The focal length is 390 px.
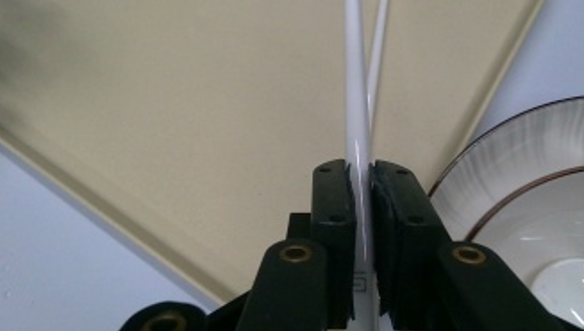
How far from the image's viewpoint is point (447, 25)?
265 mm

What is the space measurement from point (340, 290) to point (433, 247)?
0.02 meters

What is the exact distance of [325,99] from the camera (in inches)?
10.23

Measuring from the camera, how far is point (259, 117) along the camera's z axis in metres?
0.26

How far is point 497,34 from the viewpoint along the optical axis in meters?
0.26

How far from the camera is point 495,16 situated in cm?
26.1

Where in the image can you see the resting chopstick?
(377,45)

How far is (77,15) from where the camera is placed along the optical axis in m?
0.31

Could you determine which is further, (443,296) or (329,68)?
(329,68)

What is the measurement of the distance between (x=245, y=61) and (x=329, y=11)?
0.228 ft

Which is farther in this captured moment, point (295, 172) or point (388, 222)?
point (295, 172)

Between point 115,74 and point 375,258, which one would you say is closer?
point 375,258

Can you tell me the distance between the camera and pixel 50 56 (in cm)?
29.7

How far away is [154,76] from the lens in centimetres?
28.0

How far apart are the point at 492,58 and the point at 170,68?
0.22m

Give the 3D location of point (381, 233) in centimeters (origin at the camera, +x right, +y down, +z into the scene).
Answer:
(2.1, 1.6, 9.0)

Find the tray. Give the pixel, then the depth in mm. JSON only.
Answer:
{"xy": [170, 99], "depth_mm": 274}

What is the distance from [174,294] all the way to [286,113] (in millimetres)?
133

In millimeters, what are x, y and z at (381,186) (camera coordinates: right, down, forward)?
(22, 5, 94)
